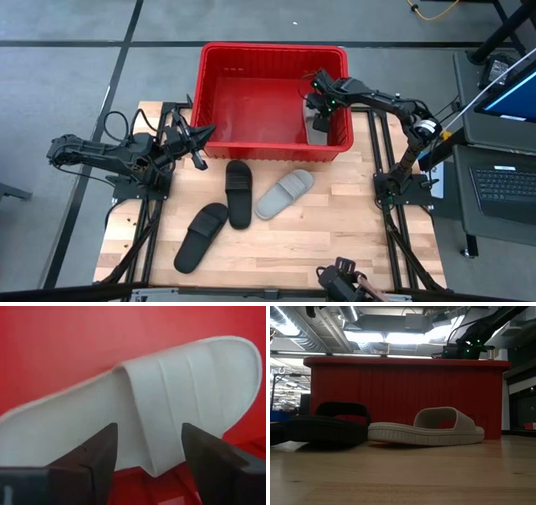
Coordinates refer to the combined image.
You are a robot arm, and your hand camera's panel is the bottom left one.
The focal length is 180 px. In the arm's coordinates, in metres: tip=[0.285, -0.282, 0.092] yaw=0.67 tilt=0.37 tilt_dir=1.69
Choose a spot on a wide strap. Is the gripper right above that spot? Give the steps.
Wide strap: at (175, 389)
Going straight down, the gripper lands at: (128, 421)
Offset right in the image ≈ 0.032 m
Offset up in the image ≈ 0.029 m
Image right, in the arm's axes = (cos(yaw), sin(yaw)) = (cos(0.67), sin(0.67)) = (0.784, 0.621)
Image up, in the arm's axes = (-sin(yaw), cos(yaw)) = (-0.621, 0.784)
Move = offset right × image right + offset up × image up = 0.032 × (0.784, 0.621) + 0.029 × (-0.621, 0.784) = (0.007, 0.043) m
New position = tip + move = (0.285, -0.282) + (0.007, 0.043) = (0.292, -0.239) m
Length of the move = √(0.007² + 0.043²) = 0.044 m
Lined up (within 0.02 m)? 0.044 ≥ 0.02, so no
